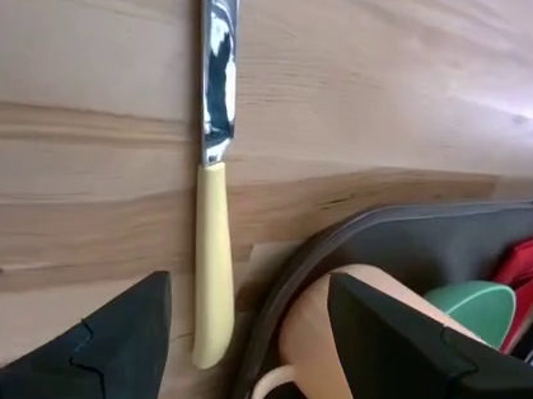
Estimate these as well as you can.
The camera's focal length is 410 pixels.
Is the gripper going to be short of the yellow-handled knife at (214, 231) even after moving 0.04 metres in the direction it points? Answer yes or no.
yes
